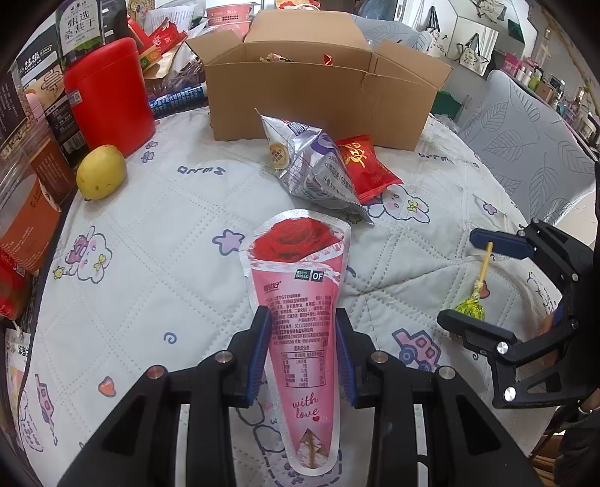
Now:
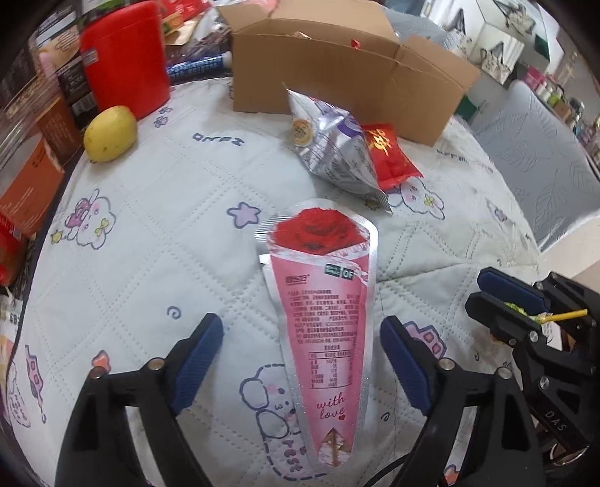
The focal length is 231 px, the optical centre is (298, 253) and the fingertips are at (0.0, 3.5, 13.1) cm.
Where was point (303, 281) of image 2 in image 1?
[275, 288]
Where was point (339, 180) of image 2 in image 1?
[317, 198]
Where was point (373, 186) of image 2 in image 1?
[348, 200]
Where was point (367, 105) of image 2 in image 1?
[342, 119]
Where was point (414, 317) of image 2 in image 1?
[404, 324]
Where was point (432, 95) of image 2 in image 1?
[404, 100]
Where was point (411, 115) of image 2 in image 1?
[387, 123]
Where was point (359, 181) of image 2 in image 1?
[334, 197]
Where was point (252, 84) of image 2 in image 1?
[229, 113]
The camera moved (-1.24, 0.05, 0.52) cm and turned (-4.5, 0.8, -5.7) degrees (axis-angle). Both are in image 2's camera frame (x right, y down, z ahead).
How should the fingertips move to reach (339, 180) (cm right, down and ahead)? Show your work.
In image 1: (317, 198)
Lens distortion: too large to triangulate
Estimated depth ≈ 14.6 cm
Right of the camera ≈ 2.7 cm
Down from the camera ≈ -4.9 cm
From the fingertips = (right, down, depth) - fingertips = (2.7, -4.9, 14.6) - (0.0, 3.5, 13.1) = (2.7, -8.4, 1.5) cm
Between the fingers? no
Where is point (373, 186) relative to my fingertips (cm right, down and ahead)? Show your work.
In image 1: (348, 200)
Lens distortion: too large to triangulate
Estimated depth ≈ 13.6 cm
Right of the camera ≈ 4.7 cm
Down from the camera ≈ -4.2 cm
From the fingertips = (right, down, depth) - fingertips = (4.7, -4.2, 13.6) - (0.0, 3.5, 13.1) = (4.7, -7.7, 0.5) cm
Between the fingers? no
